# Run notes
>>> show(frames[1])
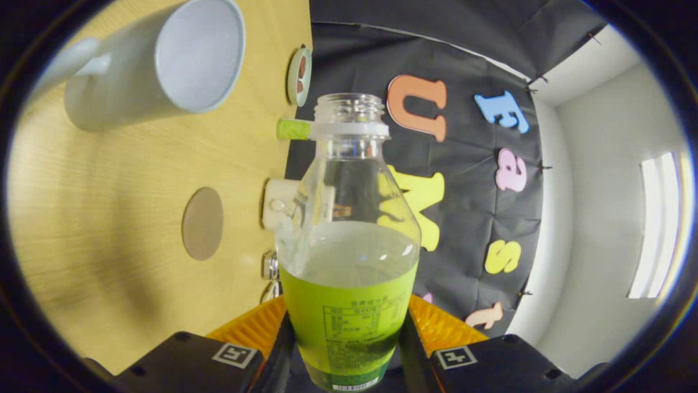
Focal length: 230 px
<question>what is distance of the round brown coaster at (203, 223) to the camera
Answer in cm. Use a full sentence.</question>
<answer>Along the camera's viewing axis, the round brown coaster at (203, 223) is 29.1 centimeters out.</answer>
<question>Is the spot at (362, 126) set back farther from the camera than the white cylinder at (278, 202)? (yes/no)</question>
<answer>no</answer>
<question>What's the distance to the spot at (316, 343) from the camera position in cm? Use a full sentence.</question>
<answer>In camera coordinates, the spot at (316, 343) has a depth of 8.9 centimeters.</answer>
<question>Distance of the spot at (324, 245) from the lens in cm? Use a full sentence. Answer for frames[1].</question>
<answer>The spot at (324, 245) appears at a camera distance of 8.2 centimeters.</answer>
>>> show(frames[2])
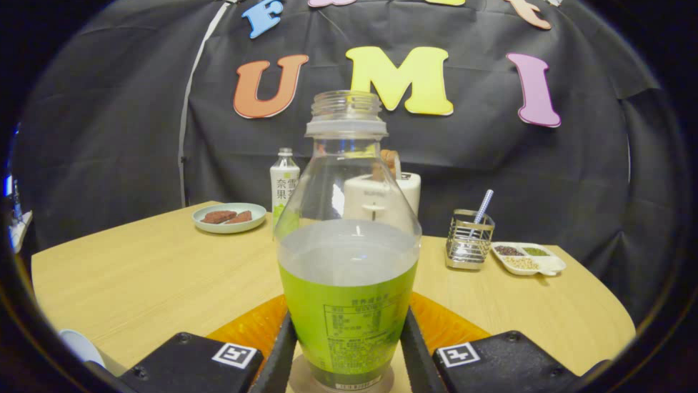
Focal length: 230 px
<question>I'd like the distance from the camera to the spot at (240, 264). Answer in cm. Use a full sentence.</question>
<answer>Looking through the camera, the spot at (240, 264) is about 34.5 centimeters away.</answer>
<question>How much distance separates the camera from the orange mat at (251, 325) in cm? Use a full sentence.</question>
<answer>Relative to the camera, the orange mat at (251, 325) sits at a depth of 9.2 centimeters.</answer>
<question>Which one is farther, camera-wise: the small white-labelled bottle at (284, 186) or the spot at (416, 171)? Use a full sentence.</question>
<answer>Between the spot at (416, 171) and the small white-labelled bottle at (284, 186), the one that lies farther from the camera is the spot at (416, 171).</answer>
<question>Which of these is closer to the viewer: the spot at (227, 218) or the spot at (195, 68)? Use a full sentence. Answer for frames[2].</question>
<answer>Of the spot at (227, 218) and the spot at (195, 68), the camera is closer to the spot at (227, 218).</answer>
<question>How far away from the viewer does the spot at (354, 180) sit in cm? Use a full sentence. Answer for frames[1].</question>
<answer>Seen from the camera, the spot at (354, 180) lies at a depth of 8.9 centimeters.</answer>
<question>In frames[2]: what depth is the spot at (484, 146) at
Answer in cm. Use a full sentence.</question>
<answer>In camera coordinates, the spot at (484, 146) has a depth of 52.5 centimeters.</answer>
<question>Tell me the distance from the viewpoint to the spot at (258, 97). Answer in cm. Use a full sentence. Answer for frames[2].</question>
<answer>Seen from the camera, the spot at (258, 97) lies at a depth of 70.9 centimeters.</answer>
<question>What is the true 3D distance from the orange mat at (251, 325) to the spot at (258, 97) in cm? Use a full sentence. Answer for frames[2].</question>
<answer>The actual distance between the orange mat at (251, 325) and the spot at (258, 97) is close to 83.1 centimeters.</answer>
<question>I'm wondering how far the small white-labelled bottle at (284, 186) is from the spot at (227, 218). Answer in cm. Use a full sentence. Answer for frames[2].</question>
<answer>The straight-line distance between the spot at (227, 218) and the small white-labelled bottle at (284, 186) is 26.2 centimeters.</answer>
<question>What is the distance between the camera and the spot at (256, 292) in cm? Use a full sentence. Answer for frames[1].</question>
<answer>As far as I can tell, the spot at (256, 292) is 52.2 centimeters from the camera.</answer>
